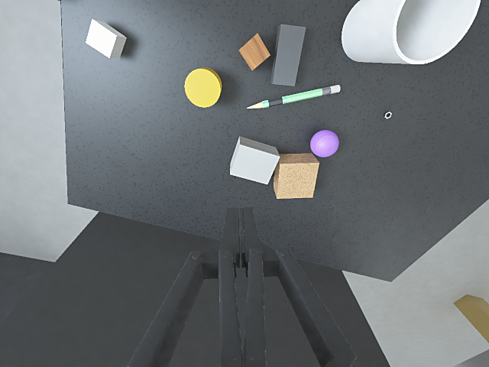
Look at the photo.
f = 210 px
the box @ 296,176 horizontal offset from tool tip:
Right: 94mm
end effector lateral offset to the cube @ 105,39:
Left: 154mm
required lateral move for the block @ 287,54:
Right
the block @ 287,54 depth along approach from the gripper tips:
205mm
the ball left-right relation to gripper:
Right
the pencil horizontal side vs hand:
Right
